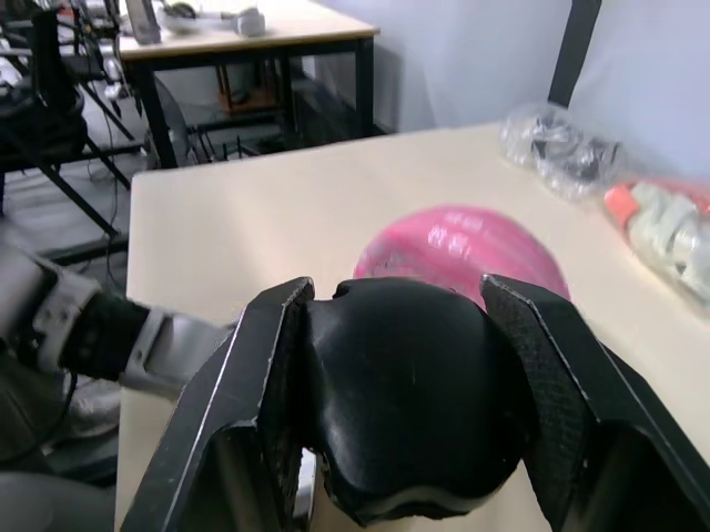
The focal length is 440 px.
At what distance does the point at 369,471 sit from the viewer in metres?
0.061

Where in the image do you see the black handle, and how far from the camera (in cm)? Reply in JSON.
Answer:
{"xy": [398, 409], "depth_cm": 6.5}

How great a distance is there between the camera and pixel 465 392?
0.068 meters

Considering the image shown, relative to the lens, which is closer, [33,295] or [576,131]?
[33,295]

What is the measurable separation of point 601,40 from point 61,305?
984 mm

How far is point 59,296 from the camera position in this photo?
28.9 cm

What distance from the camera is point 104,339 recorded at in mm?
293

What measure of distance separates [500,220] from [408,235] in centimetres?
6.7

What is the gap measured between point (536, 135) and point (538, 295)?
28.74 inches

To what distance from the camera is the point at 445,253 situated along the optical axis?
298mm

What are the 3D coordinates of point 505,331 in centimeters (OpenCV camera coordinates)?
(2.9, 1.4, 8.4)

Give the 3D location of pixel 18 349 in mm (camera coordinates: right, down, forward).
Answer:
(-216, 57, 277)

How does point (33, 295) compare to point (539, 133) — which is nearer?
point (33, 295)

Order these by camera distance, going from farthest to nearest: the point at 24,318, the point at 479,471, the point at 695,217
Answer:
the point at 695,217, the point at 24,318, the point at 479,471

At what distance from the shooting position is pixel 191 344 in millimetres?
318

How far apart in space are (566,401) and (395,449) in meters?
0.025

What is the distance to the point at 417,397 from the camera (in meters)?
0.066

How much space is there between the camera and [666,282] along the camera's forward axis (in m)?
0.495
